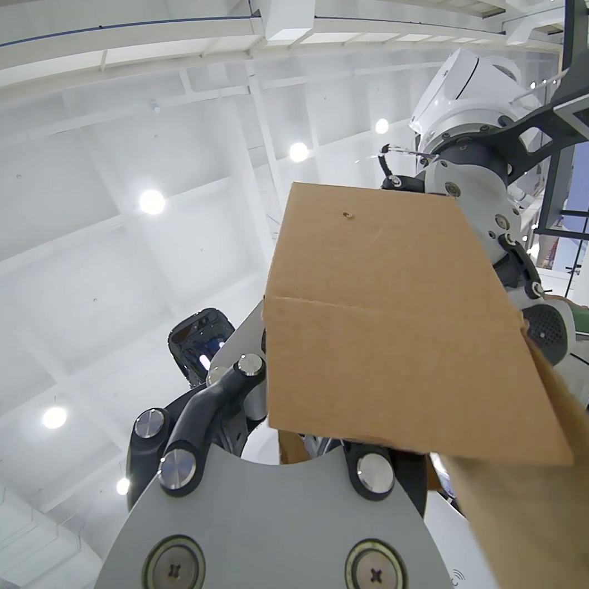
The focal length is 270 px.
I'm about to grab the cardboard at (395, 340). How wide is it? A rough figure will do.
Edge to edge, the cardboard at (395, 340) spans 0.07 m.

